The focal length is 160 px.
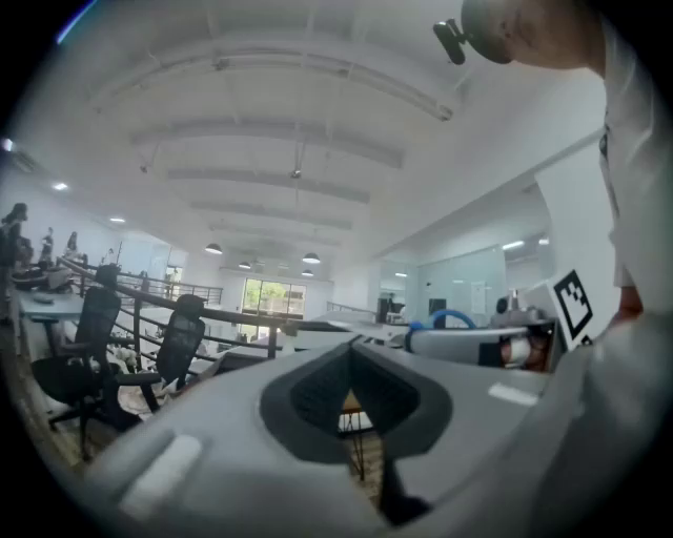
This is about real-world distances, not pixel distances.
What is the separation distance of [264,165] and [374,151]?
2.315 m

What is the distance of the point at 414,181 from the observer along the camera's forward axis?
215.1cm

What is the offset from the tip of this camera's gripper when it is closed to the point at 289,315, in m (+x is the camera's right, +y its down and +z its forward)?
(-2.374, 2.081, 6.387)

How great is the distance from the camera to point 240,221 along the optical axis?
493.5 cm

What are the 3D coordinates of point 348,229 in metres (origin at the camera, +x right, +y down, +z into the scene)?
(0.139, -1.244, 5.240)

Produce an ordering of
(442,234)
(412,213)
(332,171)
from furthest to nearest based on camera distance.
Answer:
(442,234) → (332,171) → (412,213)

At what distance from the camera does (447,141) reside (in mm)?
1456

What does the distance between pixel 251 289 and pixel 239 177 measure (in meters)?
4.741

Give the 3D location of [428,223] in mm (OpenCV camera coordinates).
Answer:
(1054, -545, 1827)

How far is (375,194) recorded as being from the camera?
11.781 ft

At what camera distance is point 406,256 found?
4565 mm

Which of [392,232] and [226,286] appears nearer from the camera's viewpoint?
[392,232]

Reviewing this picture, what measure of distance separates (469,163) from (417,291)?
3809mm

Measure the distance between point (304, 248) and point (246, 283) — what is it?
2972 mm

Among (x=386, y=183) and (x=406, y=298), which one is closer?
(x=386, y=183)

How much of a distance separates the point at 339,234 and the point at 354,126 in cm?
388.5

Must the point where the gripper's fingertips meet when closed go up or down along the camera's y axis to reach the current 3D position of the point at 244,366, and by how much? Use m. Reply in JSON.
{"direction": "down", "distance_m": 0.489}

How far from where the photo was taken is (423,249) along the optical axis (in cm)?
432.0

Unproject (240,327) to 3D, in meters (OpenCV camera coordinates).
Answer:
(-4.656, 2.726, 6.106)

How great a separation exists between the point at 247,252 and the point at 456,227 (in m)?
7.475

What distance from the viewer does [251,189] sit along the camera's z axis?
11.766 ft

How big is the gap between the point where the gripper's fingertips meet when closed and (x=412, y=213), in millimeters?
2430

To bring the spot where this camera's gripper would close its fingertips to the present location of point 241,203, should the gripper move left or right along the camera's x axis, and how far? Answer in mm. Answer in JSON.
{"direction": "left", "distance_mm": 3170}

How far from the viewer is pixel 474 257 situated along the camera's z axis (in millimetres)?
2817

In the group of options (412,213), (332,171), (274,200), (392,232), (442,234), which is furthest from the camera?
(274,200)

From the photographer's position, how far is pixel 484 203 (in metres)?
1.188

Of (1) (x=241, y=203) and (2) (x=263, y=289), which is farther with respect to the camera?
(2) (x=263, y=289)
